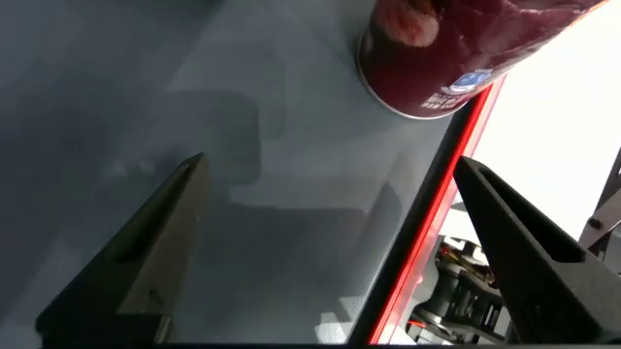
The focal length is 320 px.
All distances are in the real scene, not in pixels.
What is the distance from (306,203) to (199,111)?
0.238 ft

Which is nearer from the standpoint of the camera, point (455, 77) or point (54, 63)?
point (455, 77)

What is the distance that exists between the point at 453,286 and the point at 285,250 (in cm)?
89.7

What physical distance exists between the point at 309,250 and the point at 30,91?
6.43 inches

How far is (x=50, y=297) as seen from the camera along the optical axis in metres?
0.143

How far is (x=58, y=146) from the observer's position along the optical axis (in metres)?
0.155

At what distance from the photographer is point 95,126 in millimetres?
158

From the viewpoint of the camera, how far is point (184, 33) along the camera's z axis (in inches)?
6.66

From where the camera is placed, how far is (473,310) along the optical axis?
875 mm

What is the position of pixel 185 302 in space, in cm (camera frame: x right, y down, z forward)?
(-5.8, 5.6, 14.5)

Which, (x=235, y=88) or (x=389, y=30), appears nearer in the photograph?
(x=389, y=30)

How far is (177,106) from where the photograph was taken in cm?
16.2

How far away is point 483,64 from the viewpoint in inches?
4.25

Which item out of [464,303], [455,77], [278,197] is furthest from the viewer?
[464,303]

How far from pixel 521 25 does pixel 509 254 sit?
0.213ft

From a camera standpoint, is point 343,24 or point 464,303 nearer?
point 343,24

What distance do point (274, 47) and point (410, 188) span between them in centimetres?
10.4

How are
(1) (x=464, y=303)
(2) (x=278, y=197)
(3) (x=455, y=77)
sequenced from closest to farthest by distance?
(3) (x=455, y=77), (2) (x=278, y=197), (1) (x=464, y=303)

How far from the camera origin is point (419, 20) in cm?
10.5

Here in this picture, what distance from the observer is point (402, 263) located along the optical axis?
15.7 cm

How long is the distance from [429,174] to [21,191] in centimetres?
20.1

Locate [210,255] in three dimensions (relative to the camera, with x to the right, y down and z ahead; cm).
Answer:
(-4.9, 3.5, 15.0)

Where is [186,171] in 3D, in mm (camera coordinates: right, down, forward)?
(-44, -4, 111)
